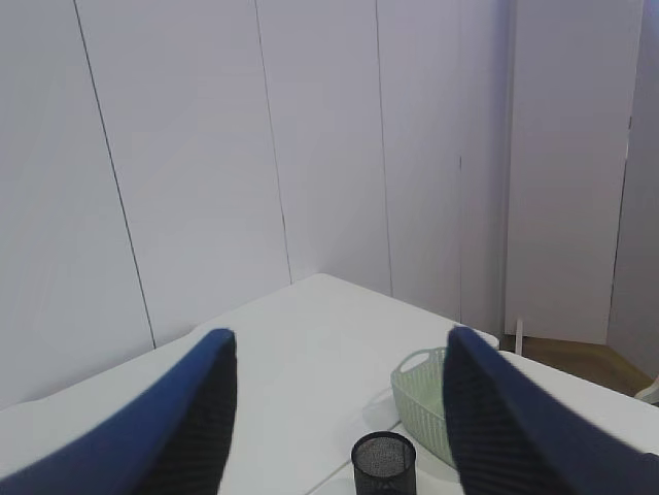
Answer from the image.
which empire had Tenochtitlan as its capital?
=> The Aztec Empire
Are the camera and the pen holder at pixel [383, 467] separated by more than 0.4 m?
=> yes
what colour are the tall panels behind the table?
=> They're a pale greyish white.
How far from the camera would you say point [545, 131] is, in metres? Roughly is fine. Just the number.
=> 1.9
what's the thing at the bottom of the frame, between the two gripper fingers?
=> It's a round black mesh cup, like a pen holder.
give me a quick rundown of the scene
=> A white table stands in front of tall, plain light panels, with a black mesh cup and a pale green basket on it. Two dark, blurry gripper fingers come in from the bottom of the frame. A patch of brown floor shows at the right.
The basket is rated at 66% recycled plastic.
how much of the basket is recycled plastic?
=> 66%
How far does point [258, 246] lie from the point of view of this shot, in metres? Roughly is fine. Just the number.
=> 1.3
